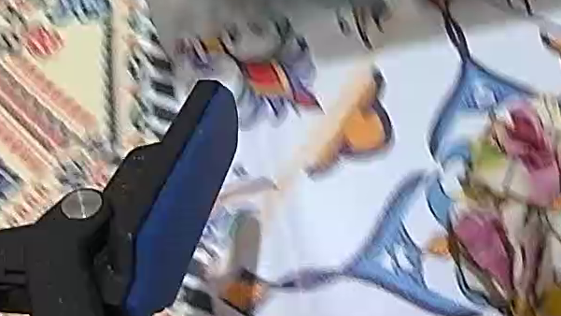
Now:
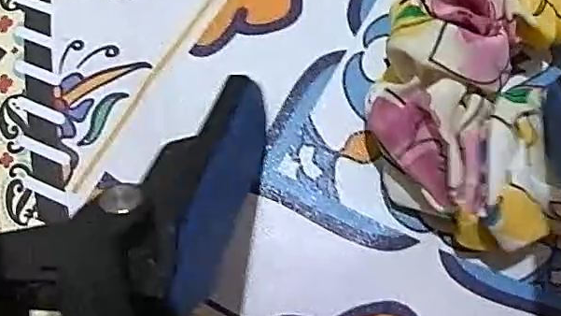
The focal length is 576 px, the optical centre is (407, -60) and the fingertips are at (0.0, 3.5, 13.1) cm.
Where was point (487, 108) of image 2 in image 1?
[545, 224]
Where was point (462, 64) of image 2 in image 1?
[527, 192]
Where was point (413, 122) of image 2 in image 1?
[489, 233]
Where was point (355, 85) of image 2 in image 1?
[436, 199]
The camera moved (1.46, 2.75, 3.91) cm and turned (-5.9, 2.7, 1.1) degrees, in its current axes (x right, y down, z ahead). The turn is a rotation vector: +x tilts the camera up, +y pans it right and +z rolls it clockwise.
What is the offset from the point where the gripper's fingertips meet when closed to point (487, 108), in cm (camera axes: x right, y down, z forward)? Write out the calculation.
Same point in image 1: (545, 224)
Lens distortion: too large to triangulate
Estimated depth ~ 11.7 cm
Right of the camera = (x - centre x) * depth / focal length = (487 - 407) * 11.7 / 576 = 1.6 cm
Down from the camera = (y - centre y) * depth / focal length = (108 - (-60)) * 11.7 / 576 = 3.4 cm
From the fingertips = (right, down, depth) - fingertips = (1.6, 3.4, 11.7) - (0.0, 3.5, 13.1) = (1.6, -0.1, -1.4) cm
Between the fingers? yes
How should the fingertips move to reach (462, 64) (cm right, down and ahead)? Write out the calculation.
Same point in image 1: (527, 192)
Lens distortion: too large to triangulate
Estimated depth ~ 11.8 cm
Right of the camera = (x - centre x) * depth / focal length = (462 - 407) * 11.8 / 576 = 1.1 cm
Down from the camera = (y - centre y) * depth / focal length = (64 - (-60)) * 11.8 / 576 = 2.5 cm
From the fingertips = (right, down, depth) - fingertips = (1.1, 2.5, 11.8) - (0.0, 3.5, 13.1) = (1.1, -1.0, -1.3) cm
Between the fingers? maybe
